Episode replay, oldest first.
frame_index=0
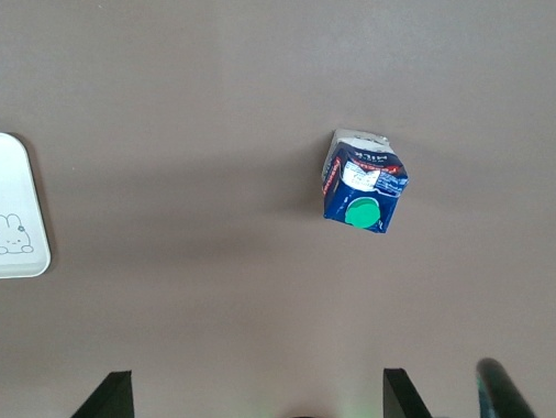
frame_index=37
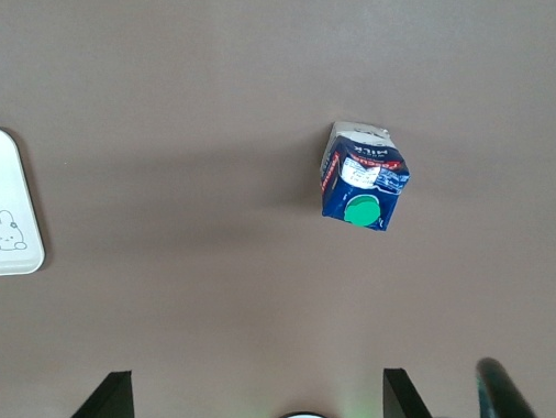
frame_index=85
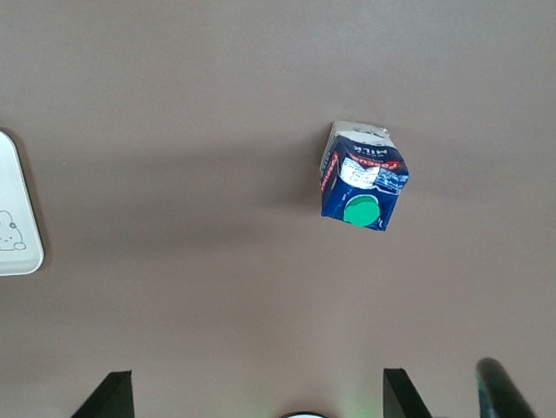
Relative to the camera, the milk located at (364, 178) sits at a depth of 390 mm.
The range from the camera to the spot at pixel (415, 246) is 619 mm.
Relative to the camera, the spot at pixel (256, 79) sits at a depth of 562 mm.
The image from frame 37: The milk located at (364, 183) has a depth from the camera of 393 mm.
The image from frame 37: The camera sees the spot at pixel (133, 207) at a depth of 623 mm.
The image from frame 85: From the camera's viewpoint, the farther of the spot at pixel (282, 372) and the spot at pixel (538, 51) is the spot at pixel (282, 372).
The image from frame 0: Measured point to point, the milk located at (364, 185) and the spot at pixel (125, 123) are 368 mm apart.
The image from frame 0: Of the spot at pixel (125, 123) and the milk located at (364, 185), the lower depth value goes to the milk located at (364, 185).
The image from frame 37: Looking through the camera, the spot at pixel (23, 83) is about 578 mm away.
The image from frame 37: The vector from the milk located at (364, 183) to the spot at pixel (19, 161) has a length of 496 mm.
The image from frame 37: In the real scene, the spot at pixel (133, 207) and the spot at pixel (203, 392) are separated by 338 mm, point to point.
